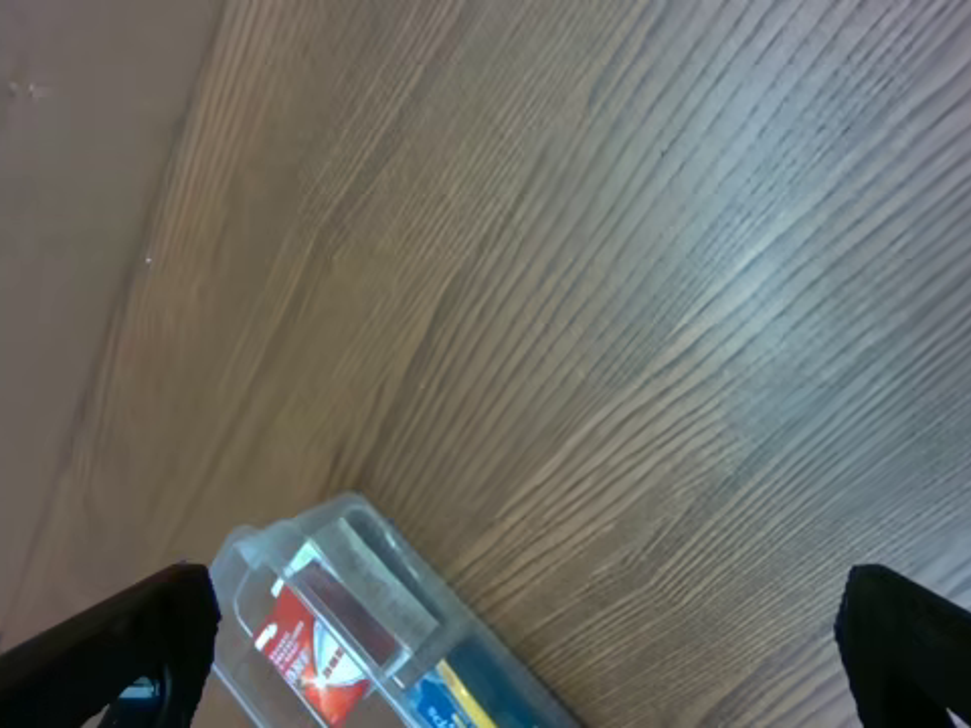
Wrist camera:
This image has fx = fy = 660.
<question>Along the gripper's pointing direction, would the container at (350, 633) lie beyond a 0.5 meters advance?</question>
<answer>Nope.</answer>
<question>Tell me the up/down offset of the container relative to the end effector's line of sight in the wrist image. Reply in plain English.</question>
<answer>Offset is 0.268 meters down.</answer>
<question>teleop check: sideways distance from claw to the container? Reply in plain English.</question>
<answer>It comes to 0.111 meters left.</answer>
